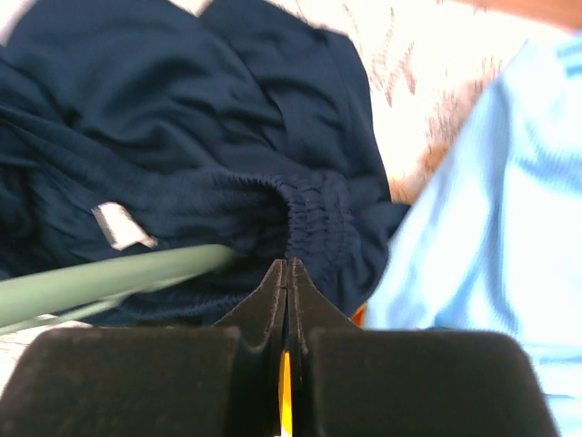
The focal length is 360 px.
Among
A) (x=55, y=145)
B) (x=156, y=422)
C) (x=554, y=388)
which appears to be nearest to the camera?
(x=156, y=422)

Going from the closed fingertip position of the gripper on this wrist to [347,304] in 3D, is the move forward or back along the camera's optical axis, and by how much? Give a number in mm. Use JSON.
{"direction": "forward", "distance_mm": 50}

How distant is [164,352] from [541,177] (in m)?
0.186

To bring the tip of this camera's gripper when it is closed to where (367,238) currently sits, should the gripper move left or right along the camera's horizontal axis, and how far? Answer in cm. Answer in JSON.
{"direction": "right", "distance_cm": 4.6}

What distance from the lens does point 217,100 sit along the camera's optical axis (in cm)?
23.0

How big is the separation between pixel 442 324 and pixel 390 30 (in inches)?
8.33

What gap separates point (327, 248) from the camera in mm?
189

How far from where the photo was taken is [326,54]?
221 millimetres

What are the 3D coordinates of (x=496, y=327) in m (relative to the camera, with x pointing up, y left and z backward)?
(-0.056, -0.109, -0.188)

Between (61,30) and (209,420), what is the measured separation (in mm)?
292

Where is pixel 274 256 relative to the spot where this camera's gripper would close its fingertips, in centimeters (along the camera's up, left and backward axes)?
(-0.4, 1.0, -9.2)

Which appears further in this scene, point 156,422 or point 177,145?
point 177,145

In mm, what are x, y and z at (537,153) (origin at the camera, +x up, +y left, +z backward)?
(31, -109, -156)

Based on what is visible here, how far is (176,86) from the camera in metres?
0.245

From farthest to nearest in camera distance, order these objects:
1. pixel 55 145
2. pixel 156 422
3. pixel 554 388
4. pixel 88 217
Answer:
pixel 88 217 → pixel 55 145 → pixel 554 388 → pixel 156 422

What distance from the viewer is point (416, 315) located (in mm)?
209

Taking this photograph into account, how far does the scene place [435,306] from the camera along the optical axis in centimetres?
20.7

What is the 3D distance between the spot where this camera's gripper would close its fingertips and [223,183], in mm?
90

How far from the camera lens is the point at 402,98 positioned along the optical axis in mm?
266

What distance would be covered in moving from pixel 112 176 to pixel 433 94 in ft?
0.786

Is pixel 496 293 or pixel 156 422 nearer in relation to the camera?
pixel 156 422

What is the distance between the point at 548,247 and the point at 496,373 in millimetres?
175

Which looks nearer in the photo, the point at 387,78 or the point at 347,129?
the point at 347,129

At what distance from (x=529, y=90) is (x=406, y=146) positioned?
0.330 ft

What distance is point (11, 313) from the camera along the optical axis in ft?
0.368

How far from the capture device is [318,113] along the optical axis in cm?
22.6

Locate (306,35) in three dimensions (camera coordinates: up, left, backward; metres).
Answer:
(0.123, -0.010, -0.234)
